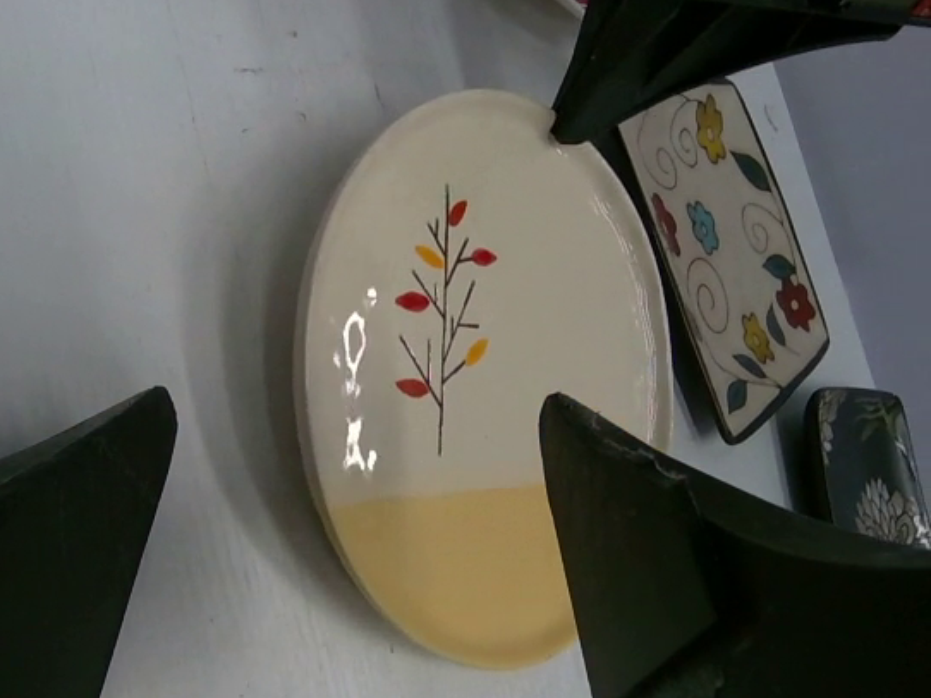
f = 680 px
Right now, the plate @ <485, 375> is 110 millimetres from the gripper tips.
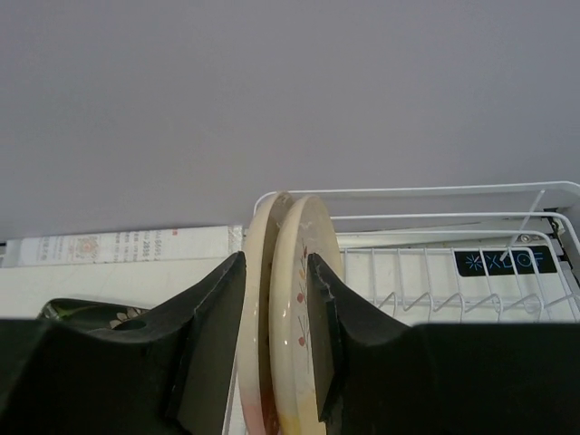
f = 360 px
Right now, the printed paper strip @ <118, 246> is 386 millimetres from the gripper tips.
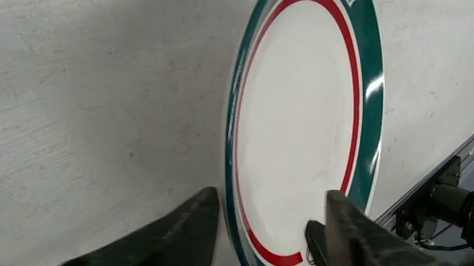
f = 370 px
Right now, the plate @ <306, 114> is 97 millimetres from the gripper tips.
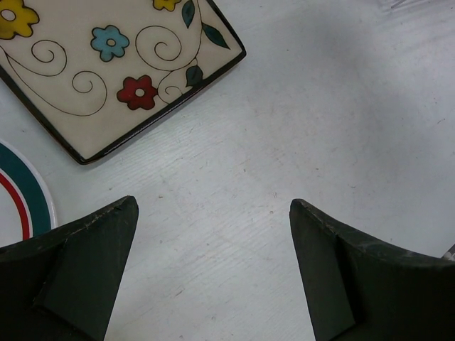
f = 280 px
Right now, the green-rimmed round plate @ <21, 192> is 179 millimetres from the gripper tips.
